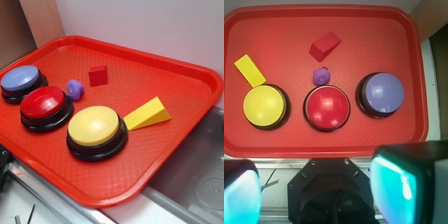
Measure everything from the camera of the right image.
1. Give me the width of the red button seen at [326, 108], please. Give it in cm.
Maybe 7.9 cm.
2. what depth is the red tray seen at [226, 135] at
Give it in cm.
28.7 cm or so.
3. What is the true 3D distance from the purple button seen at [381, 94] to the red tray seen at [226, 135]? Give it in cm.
29.5 cm
